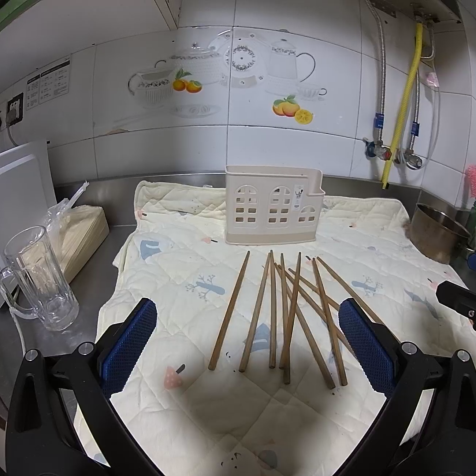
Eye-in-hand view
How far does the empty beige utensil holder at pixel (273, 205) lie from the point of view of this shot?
Maybe 40.6 cm.

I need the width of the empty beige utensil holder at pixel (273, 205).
That'd be about 18.6 cm.

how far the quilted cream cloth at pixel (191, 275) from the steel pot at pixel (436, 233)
Roughly 53.1 cm.

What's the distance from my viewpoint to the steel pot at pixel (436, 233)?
The steel pot at pixel (436, 233) sits about 38.5 cm away.

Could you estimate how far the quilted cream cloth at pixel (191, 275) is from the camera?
Looks like 35.0 cm.

